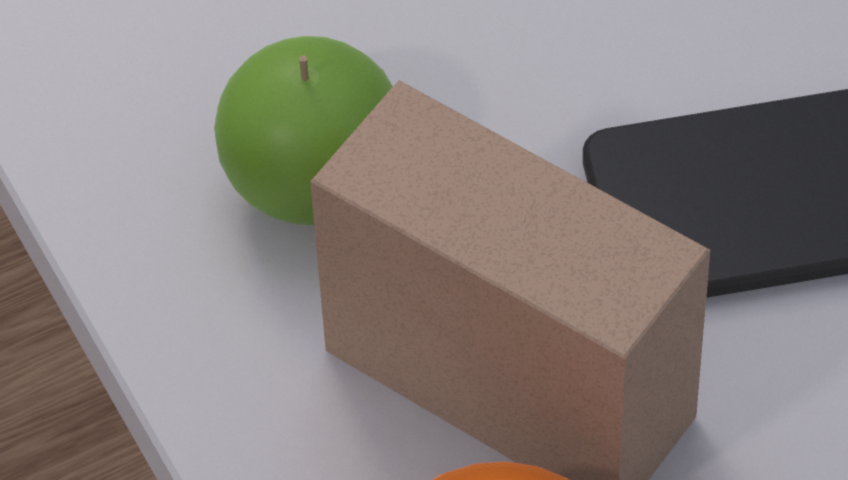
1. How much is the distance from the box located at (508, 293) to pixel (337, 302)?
My estimate is 8.9 centimeters.
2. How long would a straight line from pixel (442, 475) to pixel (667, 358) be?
I'd say 7.8 centimeters.
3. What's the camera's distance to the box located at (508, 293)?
Estimated at 98.2 centimeters.
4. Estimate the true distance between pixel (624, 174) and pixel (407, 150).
Close to 12.4 centimeters.
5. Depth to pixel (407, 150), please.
Around 101.2 centimeters.
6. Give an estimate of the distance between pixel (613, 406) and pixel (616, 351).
Roughly 3.0 centimeters.
